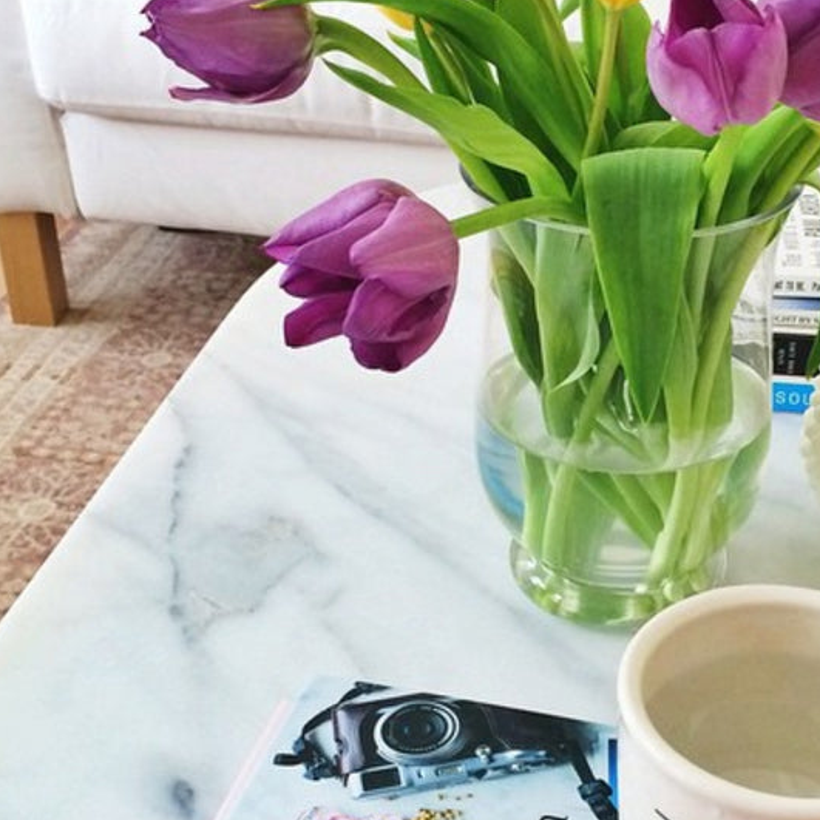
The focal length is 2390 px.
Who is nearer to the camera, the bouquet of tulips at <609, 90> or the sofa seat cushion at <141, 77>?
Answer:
the bouquet of tulips
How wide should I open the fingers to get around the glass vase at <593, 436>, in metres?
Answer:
0.139 metres
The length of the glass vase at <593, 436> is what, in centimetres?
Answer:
19.7 centimetres
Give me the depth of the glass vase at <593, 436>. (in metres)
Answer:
1.127 metres
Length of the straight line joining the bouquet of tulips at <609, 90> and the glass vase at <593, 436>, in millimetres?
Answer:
165 millimetres
